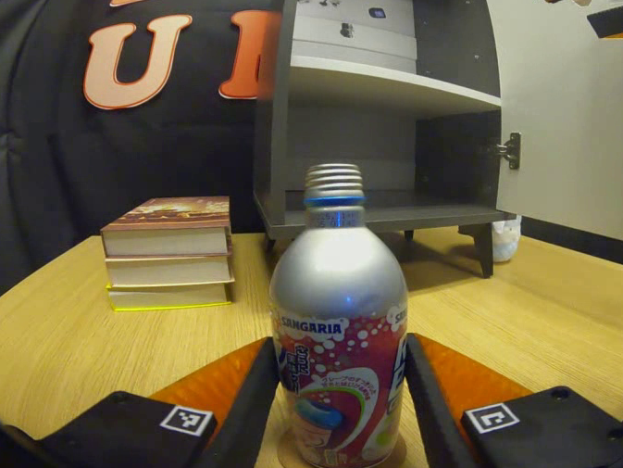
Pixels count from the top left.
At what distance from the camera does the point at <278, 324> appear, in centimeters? approx. 11.0 cm
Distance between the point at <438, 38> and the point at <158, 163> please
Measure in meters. approx. 0.729 m
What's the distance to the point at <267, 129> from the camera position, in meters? approx. 0.318 m
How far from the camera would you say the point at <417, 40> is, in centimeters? approx. 53.3 cm
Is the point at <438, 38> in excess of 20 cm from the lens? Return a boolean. true
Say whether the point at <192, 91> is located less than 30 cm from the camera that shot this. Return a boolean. false
